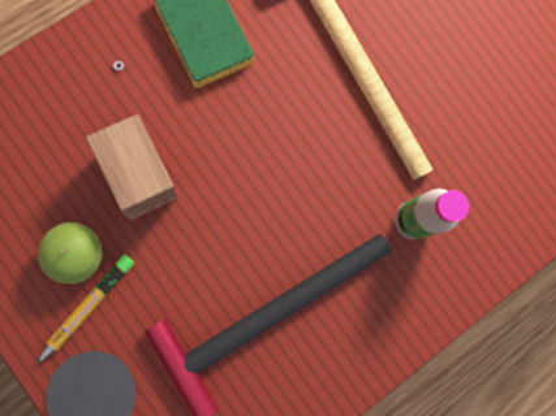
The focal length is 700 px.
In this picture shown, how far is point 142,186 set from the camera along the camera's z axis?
69.7cm

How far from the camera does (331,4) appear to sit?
0.807 metres

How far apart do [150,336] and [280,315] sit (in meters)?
0.138

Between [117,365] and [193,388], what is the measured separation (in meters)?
0.086

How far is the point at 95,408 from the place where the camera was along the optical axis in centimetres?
74.9

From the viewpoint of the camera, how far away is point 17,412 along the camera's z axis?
135.4 centimetres

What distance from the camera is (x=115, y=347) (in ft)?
2.500

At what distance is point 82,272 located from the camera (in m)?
0.722

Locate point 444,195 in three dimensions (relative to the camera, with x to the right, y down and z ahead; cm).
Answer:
(16.2, -1.2, 67.7)

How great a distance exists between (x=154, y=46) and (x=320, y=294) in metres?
0.341

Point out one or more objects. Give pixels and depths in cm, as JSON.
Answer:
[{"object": "coaster", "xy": [90, 395], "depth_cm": 75.0}, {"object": "marker", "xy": [86, 307], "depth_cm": 75.0}, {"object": "sponge", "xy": [203, 27], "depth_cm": 78.3}, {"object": "hammer", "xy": [250, 326], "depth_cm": 75.4}]

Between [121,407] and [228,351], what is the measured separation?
0.410 feet

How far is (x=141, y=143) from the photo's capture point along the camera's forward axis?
27.64 inches

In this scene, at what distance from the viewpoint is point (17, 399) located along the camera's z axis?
1357 mm

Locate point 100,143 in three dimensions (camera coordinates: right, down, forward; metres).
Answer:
(-0.175, -0.064, 0.698)
